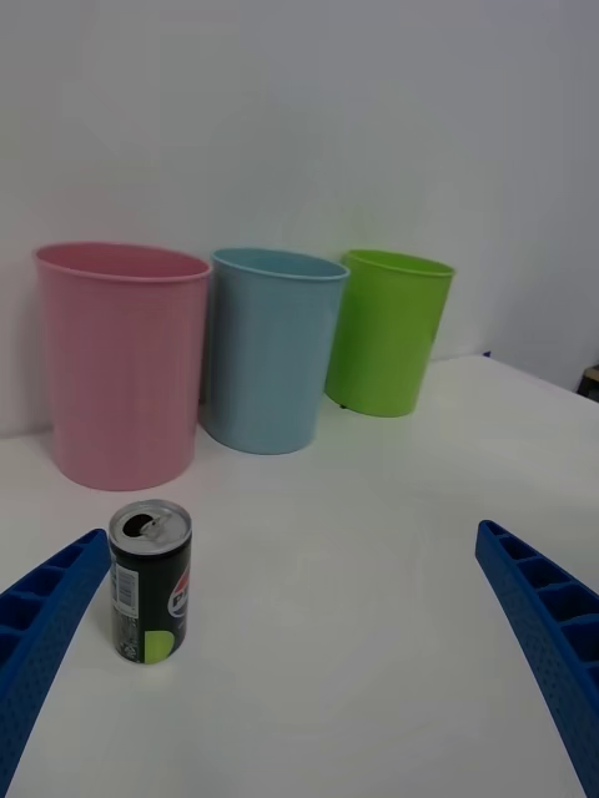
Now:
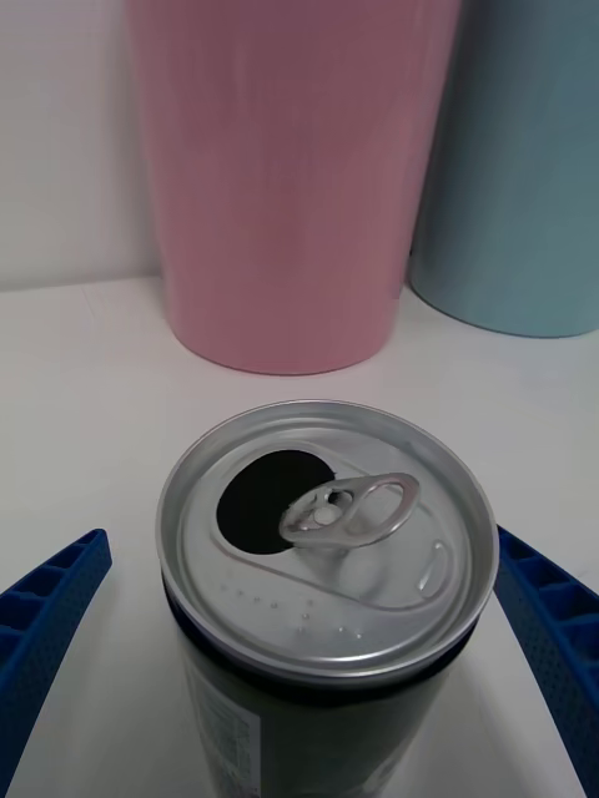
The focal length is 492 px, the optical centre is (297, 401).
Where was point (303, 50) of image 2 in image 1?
[135, 350]
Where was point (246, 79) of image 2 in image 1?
[109, 359]
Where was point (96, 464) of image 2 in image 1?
[28, 546]
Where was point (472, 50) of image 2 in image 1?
[220, 321]
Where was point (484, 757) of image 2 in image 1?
[219, 627]
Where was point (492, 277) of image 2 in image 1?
[244, 425]
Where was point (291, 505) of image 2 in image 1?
[139, 526]
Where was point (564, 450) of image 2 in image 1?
[274, 513]
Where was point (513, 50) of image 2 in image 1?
[236, 326]
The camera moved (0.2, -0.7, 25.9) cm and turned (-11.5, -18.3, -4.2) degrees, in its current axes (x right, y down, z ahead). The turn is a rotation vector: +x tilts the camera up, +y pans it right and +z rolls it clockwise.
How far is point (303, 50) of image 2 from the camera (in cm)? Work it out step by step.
Match in image 1: (135, 350)
Lens distortion: small
Corrected for the turn = (135, 350) rotated by (11.5, 18.3, 4.2) degrees = (302, 245)
Disparity in y = 245 - 50 = 195 px
Pixels from centre = 245 - 401 = -156 px
Depth = (focal length * move down - pixels from centre * move ahead) / disparity = (492 * (-0.7) - (-156) * 25.9) / 195 = (-344.4 - (-4040.4)) / 195 = 3696 / 195 = 19.0 cm
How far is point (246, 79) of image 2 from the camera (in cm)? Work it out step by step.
Match in image 1: (109, 359)
Lens distortion: small
Corrected for the turn = (109, 359) rotated by (11.5, 18.3, 4.2) degrees = (278, 254)
Disparity in y = 254 - 79 = 175 px
Pixels from centre = 254 - 401 = -147 px
Depth = (focal length * move down - pixels from centre * move ahead) / disparity = (492 * (-0.7) - (-147) * 25.9) / 175 = (-344.4 - (-3807.3)) / 175 = 3462.9 / 175 = 19.8 cm
